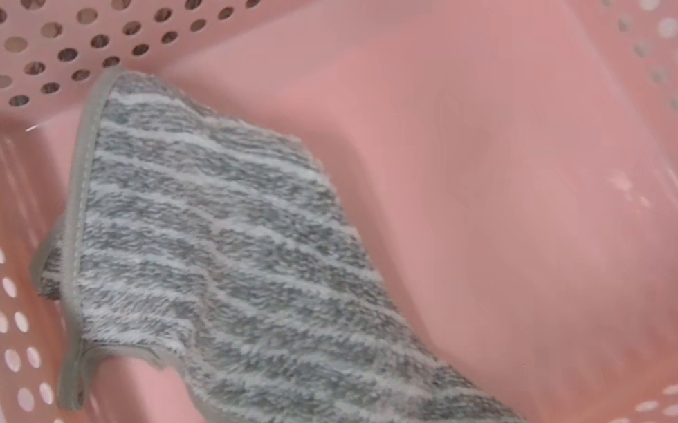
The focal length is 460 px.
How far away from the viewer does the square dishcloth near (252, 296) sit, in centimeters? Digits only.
16.4
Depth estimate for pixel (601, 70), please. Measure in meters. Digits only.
0.284
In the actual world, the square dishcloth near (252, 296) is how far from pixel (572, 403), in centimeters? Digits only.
17.0
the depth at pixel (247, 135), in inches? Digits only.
7.1
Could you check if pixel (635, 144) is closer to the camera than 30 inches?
yes
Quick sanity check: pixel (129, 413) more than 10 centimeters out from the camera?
yes
